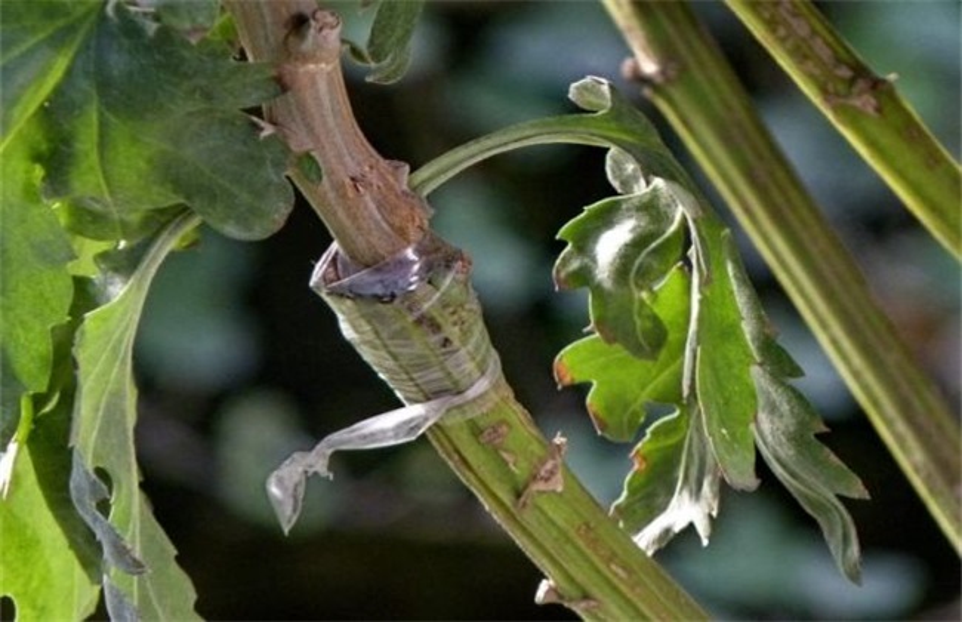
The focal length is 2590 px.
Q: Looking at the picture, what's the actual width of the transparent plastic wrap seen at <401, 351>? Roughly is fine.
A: 22 mm
